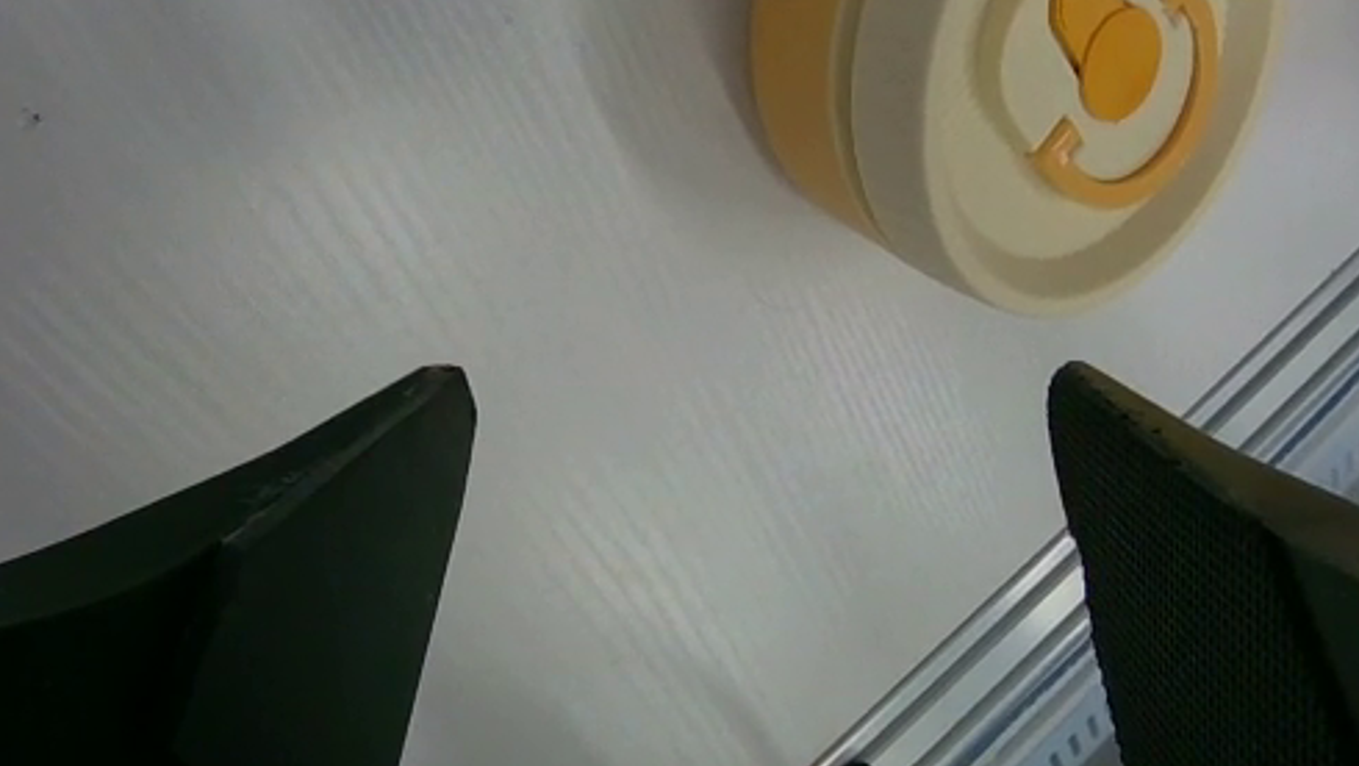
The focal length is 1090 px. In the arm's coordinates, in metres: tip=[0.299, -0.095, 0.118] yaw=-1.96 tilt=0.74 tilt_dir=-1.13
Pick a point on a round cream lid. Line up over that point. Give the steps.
Round cream lid: pixel (1071, 15)
Going straight down, the gripper lands at: (502, 203)
Error right in the picture ≈ 0.099 m
Error up in the picture ≈ 0.038 m
Picture right, in the arm's axes = (cos(yaw), sin(yaw)) = (cos(-1.96), sin(-1.96)) = (-0.379, -0.925)
Picture up, in the arm's axes = (-sin(yaw), cos(yaw)) = (0.925, -0.379)
Move = error right · picture right + error up · picture up = 0.099 · (-0.379, -0.925) + 0.038 · (0.925, -0.379) = (-0.002, -0.106) m
Target = tip + move = (0.299, -0.095) + (-0.002, -0.106) = (0.297, -0.201) m
Length of the move = √((-0.002)² + (-0.106)²) = 0.106 m
Lined up before the move (within 0.02 m)? 0.106 ≥ 0.02, so no
